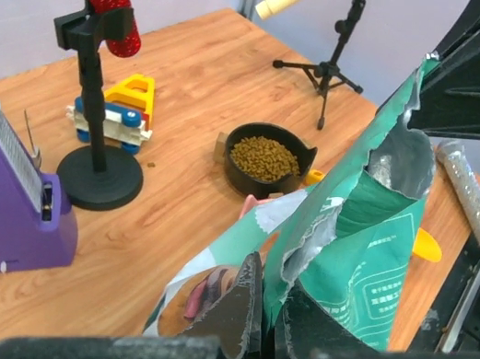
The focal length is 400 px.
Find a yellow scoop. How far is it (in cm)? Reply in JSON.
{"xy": [428, 252], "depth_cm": 54.6}
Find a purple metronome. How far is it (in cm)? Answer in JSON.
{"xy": [13, 215], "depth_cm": 38.5}
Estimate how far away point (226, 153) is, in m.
0.57
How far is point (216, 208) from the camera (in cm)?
56.4
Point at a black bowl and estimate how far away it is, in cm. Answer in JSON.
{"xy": [249, 186], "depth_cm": 55.6}
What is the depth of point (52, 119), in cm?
58.5
